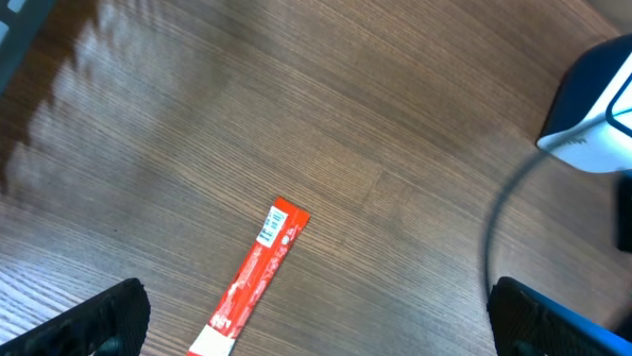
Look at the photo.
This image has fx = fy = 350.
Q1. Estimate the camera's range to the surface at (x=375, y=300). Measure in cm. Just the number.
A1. 33.4

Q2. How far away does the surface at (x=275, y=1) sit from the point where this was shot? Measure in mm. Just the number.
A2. 311

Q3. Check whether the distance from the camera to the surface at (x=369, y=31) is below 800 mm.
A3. Yes.

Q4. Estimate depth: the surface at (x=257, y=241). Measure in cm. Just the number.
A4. 30.7

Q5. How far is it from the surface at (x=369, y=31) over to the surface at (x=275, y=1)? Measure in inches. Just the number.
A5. 3.6

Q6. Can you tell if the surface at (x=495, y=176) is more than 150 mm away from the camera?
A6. Yes.

